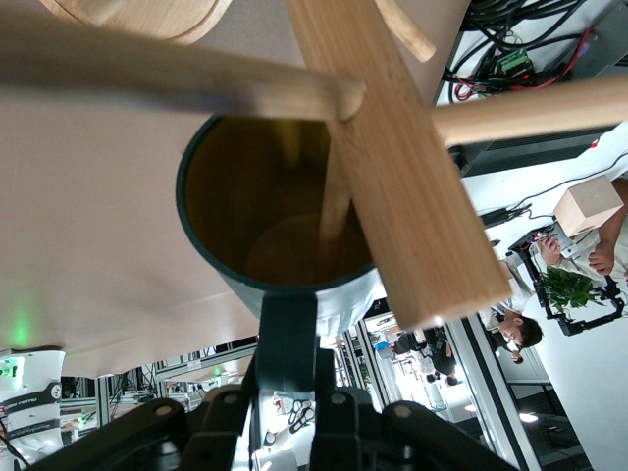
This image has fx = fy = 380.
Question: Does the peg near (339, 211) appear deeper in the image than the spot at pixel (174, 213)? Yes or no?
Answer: no

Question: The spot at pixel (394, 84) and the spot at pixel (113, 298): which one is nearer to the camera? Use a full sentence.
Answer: Between the spot at pixel (394, 84) and the spot at pixel (113, 298), the lens is nearest to the spot at pixel (394, 84).

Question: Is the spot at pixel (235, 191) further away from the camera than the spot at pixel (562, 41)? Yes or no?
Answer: no

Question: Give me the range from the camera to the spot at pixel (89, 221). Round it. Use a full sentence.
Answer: In camera coordinates, the spot at pixel (89, 221) has a depth of 21 inches.

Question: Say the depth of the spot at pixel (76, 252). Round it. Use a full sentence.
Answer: The distance between the lens and the spot at pixel (76, 252) is 24 inches.

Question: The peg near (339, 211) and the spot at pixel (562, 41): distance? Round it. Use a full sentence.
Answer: distance from the peg near (339, 211) to the spot at pixel (562, 41) is roughly 20 inches

